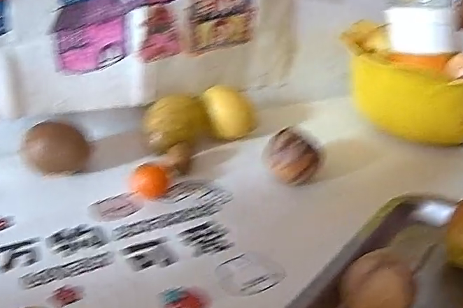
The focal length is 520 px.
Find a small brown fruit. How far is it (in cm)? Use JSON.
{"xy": [54, 148], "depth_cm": 43.0}
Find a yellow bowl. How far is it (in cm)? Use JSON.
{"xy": [412, 103], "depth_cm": 51.8}
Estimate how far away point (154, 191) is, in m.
0.424
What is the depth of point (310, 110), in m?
0.621
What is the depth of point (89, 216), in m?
0.405
